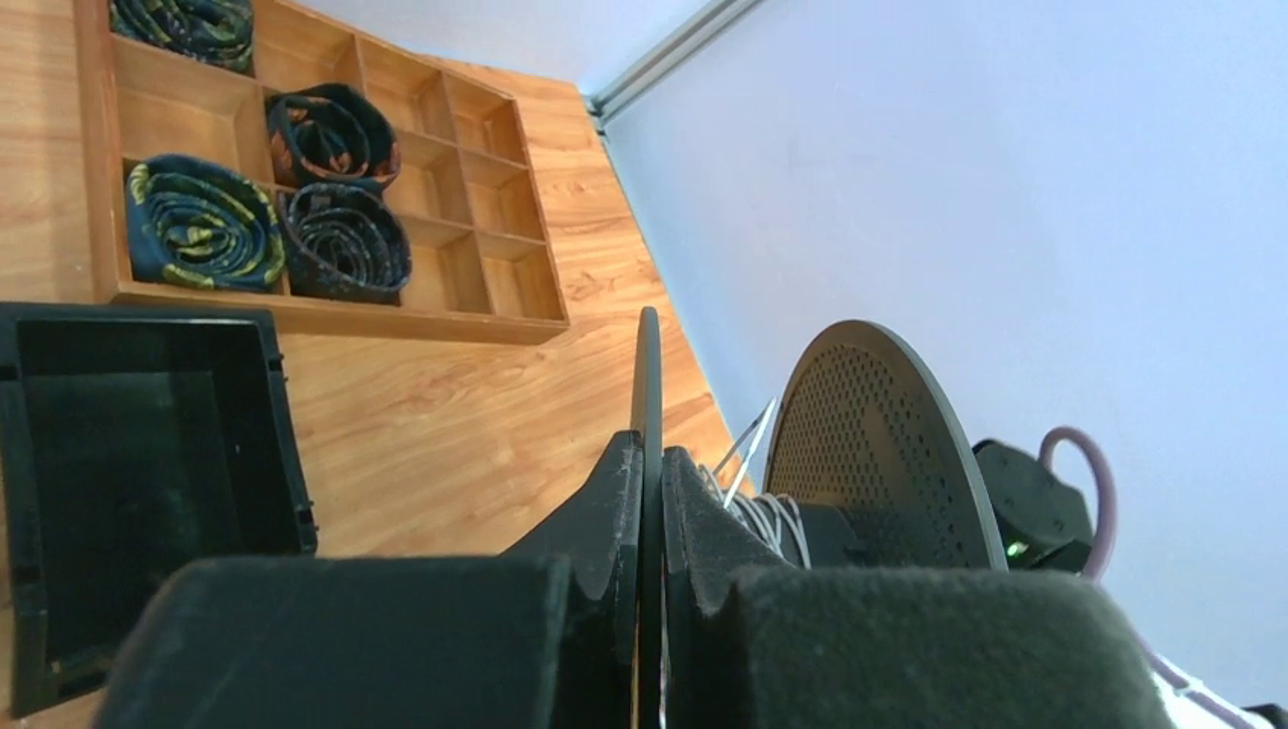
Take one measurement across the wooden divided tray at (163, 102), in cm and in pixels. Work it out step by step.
Actual size ≈ 35.2 cm
Edges: (87, 157), (532, 178)
Size in pixels = √((532 − 87)² + (178 − 157)²) = 445 px
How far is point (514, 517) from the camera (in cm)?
56.2
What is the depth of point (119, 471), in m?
0.364
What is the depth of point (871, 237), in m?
0.783
